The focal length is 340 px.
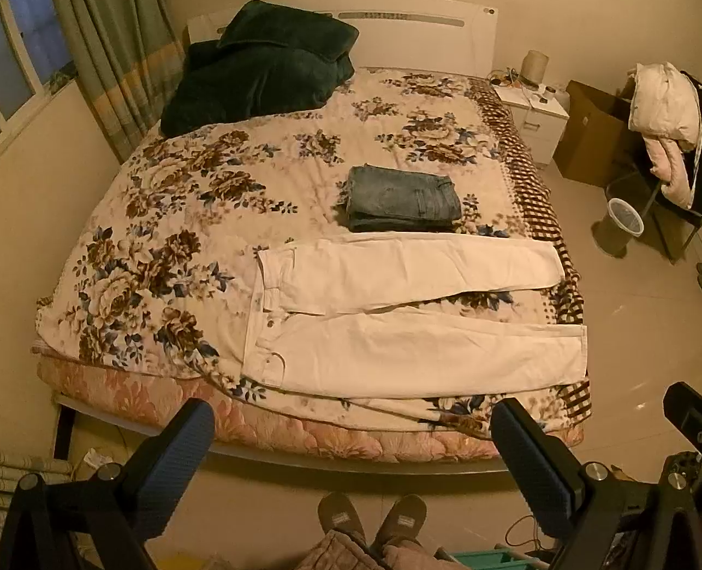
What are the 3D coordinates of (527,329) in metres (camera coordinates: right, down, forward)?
(0.445, 0.108, 0.757)

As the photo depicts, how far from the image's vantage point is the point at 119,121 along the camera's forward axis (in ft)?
4.108

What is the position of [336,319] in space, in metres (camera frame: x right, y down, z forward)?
(-0.034, 0.081, 0.790)

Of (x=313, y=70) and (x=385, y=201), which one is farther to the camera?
(x=313, y=70)

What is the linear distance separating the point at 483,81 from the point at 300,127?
3.800 feet

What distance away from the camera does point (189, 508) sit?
913 millimetres

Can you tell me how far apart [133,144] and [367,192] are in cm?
139.2

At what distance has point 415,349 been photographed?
75.6 cm

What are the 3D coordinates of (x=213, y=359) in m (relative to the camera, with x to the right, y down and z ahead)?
(-0.340, 0.180, 0.760)

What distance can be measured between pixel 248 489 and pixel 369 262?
34.55 inches

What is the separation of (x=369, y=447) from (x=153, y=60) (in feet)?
7.126

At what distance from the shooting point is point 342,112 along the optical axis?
132.1 cm

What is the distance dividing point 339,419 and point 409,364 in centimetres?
20.2

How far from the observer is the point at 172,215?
1013 millimetres

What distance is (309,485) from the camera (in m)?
0.989

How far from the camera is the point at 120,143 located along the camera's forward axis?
1.333 meters

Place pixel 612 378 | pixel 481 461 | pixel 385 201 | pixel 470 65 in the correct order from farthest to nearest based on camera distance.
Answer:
pixel 470 65, pixel 612 378, pixel 385 201, pixel 481 461

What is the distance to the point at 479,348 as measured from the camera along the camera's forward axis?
747 millimetres

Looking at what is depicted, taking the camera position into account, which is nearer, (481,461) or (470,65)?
(481,461)

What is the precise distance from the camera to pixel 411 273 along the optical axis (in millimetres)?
844

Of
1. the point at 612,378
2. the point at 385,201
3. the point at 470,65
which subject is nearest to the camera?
the point at 385,201

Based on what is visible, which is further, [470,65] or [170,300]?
[470,65]

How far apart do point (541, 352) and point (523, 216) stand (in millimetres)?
458
